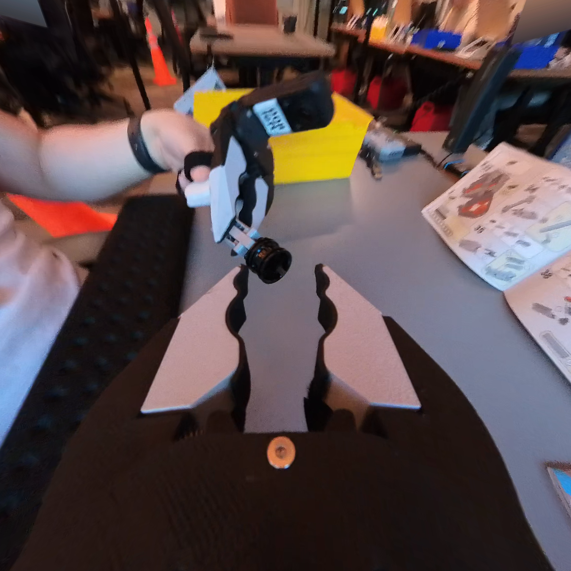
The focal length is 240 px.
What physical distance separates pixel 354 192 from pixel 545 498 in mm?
421

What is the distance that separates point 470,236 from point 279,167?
0.306m

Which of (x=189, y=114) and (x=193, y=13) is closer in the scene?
(x=189, y=114)

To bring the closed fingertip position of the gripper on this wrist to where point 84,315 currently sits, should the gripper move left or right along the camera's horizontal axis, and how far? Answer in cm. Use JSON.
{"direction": "left", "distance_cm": 18.8}

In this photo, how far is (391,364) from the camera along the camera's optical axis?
74 mm

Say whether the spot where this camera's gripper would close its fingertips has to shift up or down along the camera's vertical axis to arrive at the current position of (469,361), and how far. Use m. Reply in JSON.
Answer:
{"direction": "down", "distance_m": 0.087}

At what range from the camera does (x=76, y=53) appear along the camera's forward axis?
215.2 centimetres

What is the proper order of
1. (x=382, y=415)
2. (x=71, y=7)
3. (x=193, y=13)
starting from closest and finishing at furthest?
1. (x=382, y=415)
2. (x=71, y=7)
3. (x=193, y=13)

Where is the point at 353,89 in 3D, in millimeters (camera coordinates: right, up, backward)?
(1045, 3020, -3701)

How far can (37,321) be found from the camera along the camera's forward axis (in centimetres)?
22.6

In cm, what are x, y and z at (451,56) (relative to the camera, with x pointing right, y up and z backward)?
(122.5, 169.1, -177.0)

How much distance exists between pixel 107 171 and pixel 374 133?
0.528 metres

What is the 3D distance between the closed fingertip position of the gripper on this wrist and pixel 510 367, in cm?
24.8

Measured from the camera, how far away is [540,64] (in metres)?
1.511

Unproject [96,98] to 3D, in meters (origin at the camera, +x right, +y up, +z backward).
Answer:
(-2.218, 2.190, -2.811)

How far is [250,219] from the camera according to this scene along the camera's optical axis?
0.765ft

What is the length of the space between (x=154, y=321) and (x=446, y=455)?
236mm

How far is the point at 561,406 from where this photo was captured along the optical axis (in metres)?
0.208

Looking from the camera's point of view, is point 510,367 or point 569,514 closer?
point 569,514

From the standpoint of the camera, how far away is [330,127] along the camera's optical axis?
0.383 m

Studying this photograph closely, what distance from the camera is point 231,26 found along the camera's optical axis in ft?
6.266

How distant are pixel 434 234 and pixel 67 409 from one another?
1.515ft

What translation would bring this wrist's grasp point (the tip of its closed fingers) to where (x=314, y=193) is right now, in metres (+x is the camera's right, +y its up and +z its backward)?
(0.054, 0.153, -0.279)

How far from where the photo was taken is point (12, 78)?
82.83 inches

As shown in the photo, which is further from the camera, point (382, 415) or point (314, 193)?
point (314, 193)

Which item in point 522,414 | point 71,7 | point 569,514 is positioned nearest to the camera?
point 569,514

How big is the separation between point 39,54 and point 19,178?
305.7 cm
